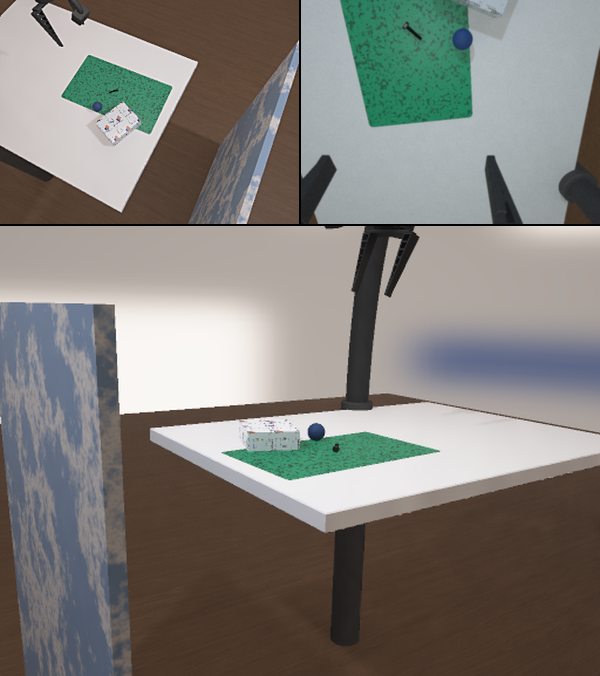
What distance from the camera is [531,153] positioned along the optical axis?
19.30 inches

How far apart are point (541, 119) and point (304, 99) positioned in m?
0.490

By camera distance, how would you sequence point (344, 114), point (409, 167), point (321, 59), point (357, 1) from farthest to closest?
point (409, 167)
point (344, 114)
point (321, 59)
point (357, 1)

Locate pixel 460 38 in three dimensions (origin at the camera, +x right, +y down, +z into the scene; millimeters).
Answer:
(16, -126, 356)

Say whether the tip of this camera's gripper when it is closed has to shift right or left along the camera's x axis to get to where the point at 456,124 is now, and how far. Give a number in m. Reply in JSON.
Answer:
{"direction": "right", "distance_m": 0.039}

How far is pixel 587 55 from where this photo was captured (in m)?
0.420

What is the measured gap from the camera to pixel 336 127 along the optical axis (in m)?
0.431

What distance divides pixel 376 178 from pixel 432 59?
30.0 centimetres

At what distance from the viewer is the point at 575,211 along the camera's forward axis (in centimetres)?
157.1

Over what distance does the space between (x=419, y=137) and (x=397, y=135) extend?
47 mm

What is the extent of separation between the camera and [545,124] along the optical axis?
46.6cm

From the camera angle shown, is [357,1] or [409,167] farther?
[409,167]

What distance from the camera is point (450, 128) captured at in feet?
1.483

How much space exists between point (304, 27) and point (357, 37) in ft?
0.292

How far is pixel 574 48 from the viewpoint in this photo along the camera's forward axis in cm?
41.3

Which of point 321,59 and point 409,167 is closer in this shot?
point 321,59

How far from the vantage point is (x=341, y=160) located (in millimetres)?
458

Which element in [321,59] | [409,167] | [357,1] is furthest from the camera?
[409,167]

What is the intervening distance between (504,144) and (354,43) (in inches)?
14.59

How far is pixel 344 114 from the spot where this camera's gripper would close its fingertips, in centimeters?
35.0

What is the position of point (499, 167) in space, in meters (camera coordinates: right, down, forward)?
(0.117, 0.131, 0.496)

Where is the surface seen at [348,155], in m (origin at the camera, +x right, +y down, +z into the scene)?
(-0.222, 0.095, 0.455)

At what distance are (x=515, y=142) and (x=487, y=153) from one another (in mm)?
69

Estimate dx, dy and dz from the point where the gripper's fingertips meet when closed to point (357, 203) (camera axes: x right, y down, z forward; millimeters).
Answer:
(-198, 189, 371)

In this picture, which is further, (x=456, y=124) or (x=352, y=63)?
(x=456, y=124)

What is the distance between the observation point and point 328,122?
0.426 metres

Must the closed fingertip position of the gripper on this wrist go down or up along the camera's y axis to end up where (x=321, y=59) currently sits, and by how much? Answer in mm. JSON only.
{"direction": "up", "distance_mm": 128}
